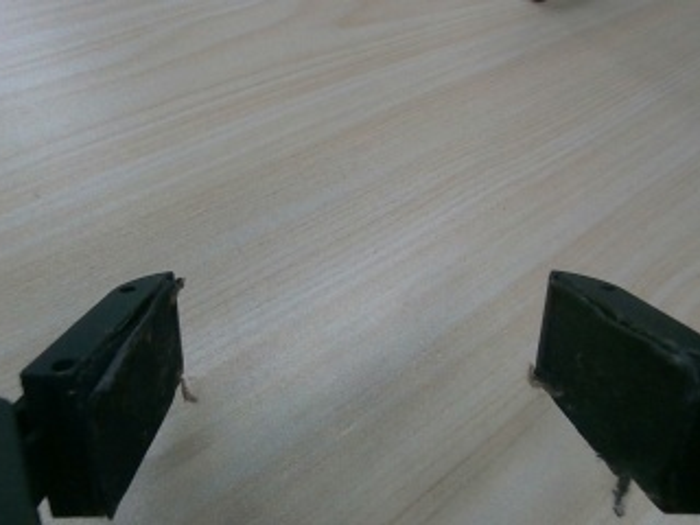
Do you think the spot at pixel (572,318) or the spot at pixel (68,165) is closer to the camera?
the spot at pixel (572,318)
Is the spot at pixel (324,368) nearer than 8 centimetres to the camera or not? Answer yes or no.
no
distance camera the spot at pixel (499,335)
14.4 centimetres
